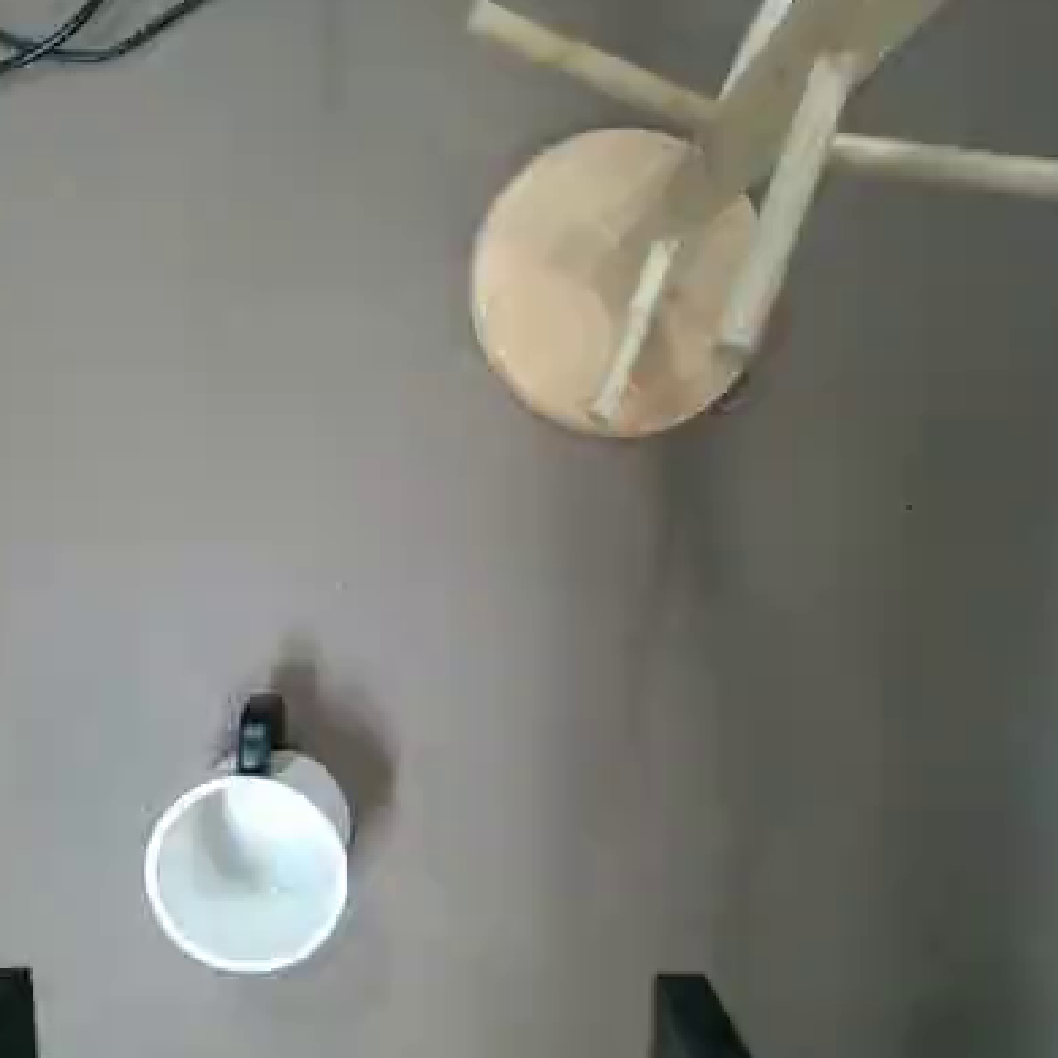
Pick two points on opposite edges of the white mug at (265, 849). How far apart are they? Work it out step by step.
Actual size: about 11.4 cm
Edges: (187, 950), (327, 771)
Apparent size = sqrt((327 - 187)^2 + (950 - 771)^2) = 227 px
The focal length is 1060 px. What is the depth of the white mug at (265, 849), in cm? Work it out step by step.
Distance from the camera = focal length * actual size / apparent size = 1060 * 11.4 / 227 = 53.2 cm
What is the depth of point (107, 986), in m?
0.598
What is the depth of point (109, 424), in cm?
55.4
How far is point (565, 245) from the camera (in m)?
0.527
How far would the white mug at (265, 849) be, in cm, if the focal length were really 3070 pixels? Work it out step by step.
Distance from the camera = focal length * actual size / apparent size = 3070 * 11.4 / 227 = 154.2 cm
